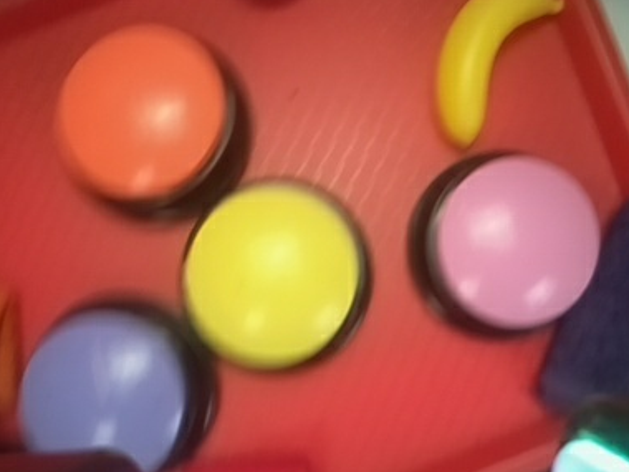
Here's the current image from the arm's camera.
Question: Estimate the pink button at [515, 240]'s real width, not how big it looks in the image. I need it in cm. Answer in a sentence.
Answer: The pink button at [515, 240] has a width of 7.6 cm.

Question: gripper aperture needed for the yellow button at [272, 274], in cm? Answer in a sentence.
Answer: The real width of the yellow button at [272, 274] is roughly 7.9 cm.

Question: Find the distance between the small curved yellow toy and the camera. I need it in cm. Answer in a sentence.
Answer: The distance from the camera to the small curved yellow toy is 24.6 cm.

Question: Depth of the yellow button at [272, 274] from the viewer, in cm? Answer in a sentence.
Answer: The z-distance from the camera to the yellow button at [272, 274] is 22.5 cm.

